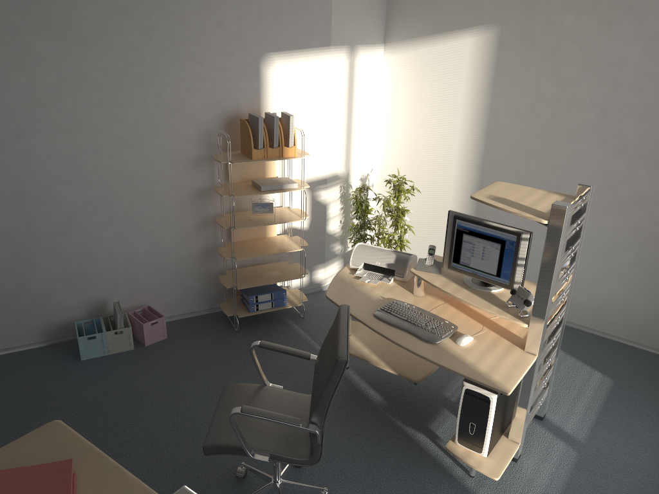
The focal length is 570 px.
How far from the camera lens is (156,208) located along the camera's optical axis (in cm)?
434

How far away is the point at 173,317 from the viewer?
4.70m

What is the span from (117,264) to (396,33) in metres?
3.05

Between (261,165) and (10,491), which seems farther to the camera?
(261,165)

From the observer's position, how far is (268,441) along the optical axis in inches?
105

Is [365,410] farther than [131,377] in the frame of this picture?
No

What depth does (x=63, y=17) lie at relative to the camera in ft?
11.9

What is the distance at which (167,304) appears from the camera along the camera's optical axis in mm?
4655

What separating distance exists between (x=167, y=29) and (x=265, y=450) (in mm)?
2884

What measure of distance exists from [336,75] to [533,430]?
3.03 m

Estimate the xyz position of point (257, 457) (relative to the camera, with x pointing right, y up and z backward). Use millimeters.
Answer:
(-327, -950, -2579)

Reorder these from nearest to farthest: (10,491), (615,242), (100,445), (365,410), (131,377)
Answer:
1. (10,491)
2. (100,445)
3. (365,410)
4. (131,377)
5. (615,242)

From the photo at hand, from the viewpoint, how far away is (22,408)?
3633 millimetres

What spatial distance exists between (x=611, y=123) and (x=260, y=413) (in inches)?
132

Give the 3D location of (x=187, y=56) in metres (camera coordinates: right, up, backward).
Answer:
(-1.01, 1.35, -4.05)

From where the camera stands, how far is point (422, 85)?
197 inches

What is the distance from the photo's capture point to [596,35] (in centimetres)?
408

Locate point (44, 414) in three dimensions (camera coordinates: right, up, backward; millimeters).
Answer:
(-1791, -1052, -3582)

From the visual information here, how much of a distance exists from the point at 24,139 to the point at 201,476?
2.46 m

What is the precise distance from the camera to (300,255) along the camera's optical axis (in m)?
5.07

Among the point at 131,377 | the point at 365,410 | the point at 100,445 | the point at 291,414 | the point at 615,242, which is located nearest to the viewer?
the point at 291,414

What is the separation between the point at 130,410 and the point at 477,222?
2453 mm

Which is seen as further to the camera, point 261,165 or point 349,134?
point 349,134
